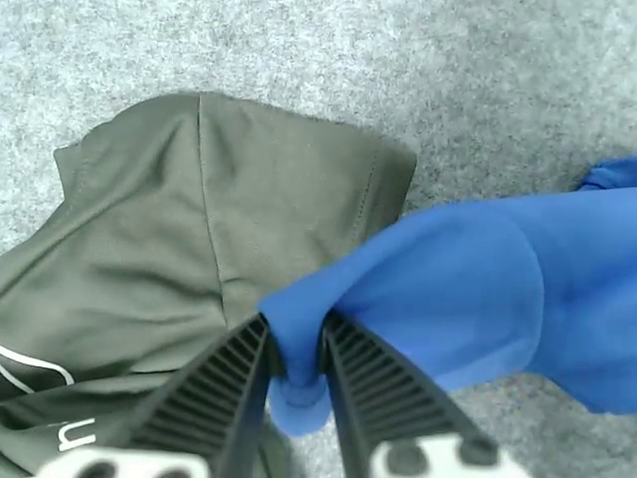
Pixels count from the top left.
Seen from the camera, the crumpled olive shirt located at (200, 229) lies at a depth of 196mm.
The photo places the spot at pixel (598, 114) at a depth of 187mm.
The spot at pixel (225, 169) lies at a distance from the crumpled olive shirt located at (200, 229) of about 28mm.
